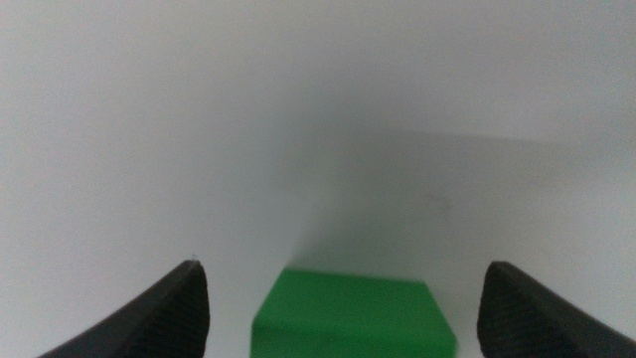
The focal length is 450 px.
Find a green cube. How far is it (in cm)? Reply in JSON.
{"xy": [330, 316], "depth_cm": 12.8}
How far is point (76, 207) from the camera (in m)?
0.155
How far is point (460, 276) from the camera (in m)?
0.151
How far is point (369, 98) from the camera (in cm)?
14.5
